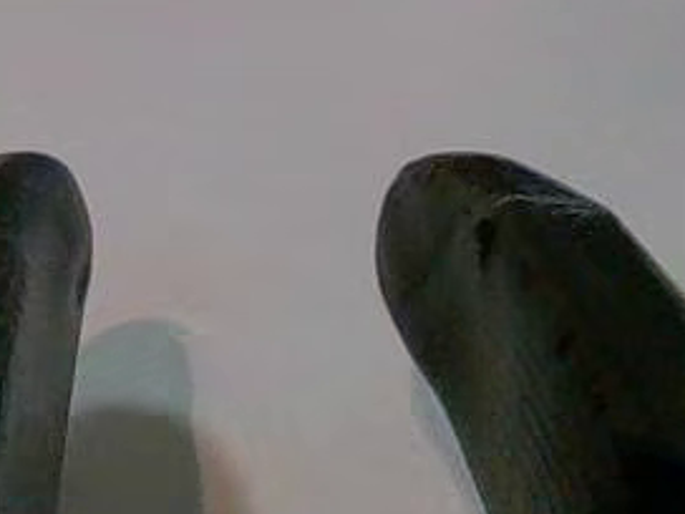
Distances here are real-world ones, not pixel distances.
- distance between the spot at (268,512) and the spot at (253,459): 7 millimeters
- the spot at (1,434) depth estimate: 62 millimeters
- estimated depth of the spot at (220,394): 139 millimeters
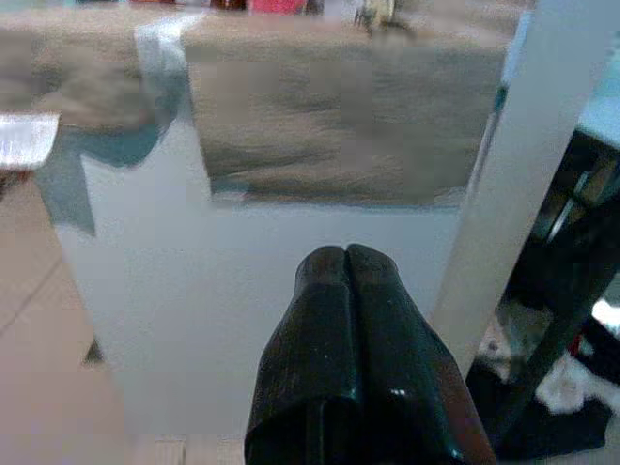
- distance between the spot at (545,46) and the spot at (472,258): 284 millimeters
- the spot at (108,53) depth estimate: 375 millimeters
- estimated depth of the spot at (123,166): 465 millimeters
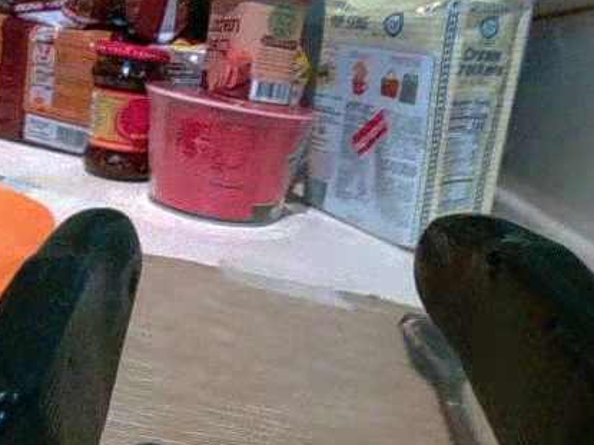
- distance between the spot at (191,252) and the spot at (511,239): 269 millimeters
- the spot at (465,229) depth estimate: 94 millimeters
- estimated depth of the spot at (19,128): 511 millimeters
